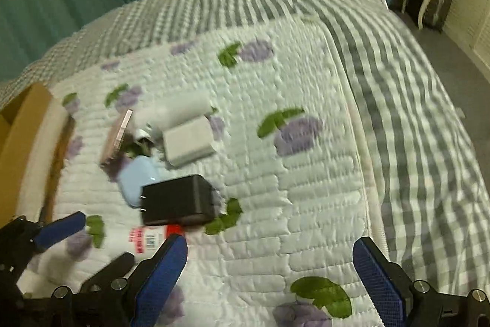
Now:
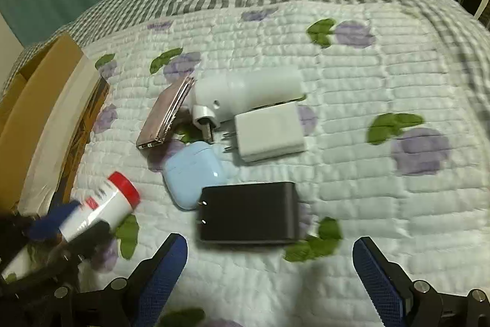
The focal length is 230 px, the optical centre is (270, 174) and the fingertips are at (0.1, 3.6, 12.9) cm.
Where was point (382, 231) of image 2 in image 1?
[269, 202]
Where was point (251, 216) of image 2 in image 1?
[173, 201]
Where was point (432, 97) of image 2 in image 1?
[316, 90]
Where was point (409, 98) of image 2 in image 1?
[296, 95]
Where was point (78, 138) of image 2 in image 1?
[55, 164]
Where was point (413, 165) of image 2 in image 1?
[289, 147]
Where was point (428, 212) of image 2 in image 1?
[303, 182]
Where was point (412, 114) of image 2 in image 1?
[296, 108]
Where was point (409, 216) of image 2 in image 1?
[288, 187]
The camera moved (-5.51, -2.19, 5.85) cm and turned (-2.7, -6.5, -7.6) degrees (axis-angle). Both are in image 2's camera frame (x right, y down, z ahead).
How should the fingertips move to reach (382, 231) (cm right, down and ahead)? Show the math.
Same point in image 1: (269, 202)
Lens distortion: too large to triangulate
Depth ≈ 13.5 cm
Right of the camera ≈ 7.3 cm
Down from the camera ≈ 3.7 cm
From the fingertips = (right, down, depth) - fingertips = (7.3, 3.7, 13.5) - (0.1, 3.6, 12.9) = (7.2, 0.1, 0.6) cm
Would closing now pinch that exact spot? no
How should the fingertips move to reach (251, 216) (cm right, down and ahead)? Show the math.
Same point in image 1: (173, 201)
Lens distortion: too large to triangulate
Depth ≈ 14.0 cm
Right of the camera = (x - centre x) · depth / focal length = (251 - 270) · 14.0 / 230 = -1.2 cm
Down from the camera = (y - centre y) · depth / focal length = (216 - 174) · 14.0 / 230 = 2.6 cm
From the fingertips = (right, down, depth) - fingertips = (-1.2, 2.6, 14.0) - (0.1, 3.6, 12.9) = (-1.3, -1.0, 1.1) cm
Would closing now pinch that exact spot? maybe
